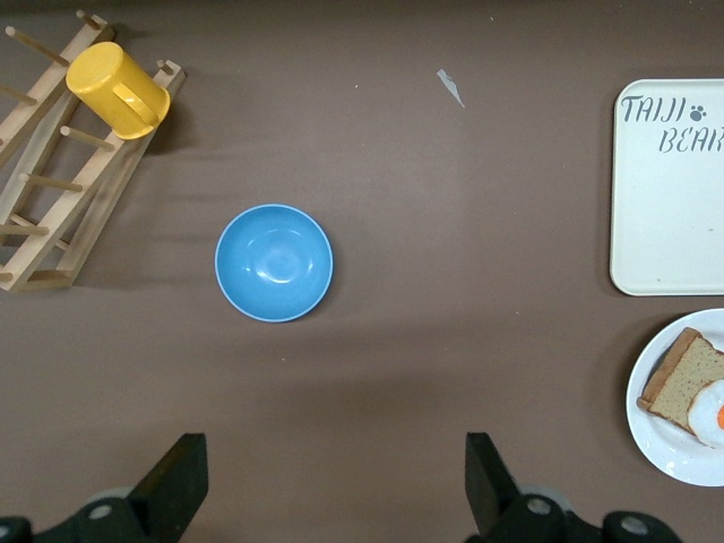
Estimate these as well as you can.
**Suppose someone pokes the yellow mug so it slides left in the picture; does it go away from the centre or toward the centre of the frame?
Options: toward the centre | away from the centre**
away from the centre

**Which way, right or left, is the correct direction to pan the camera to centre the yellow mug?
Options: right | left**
left

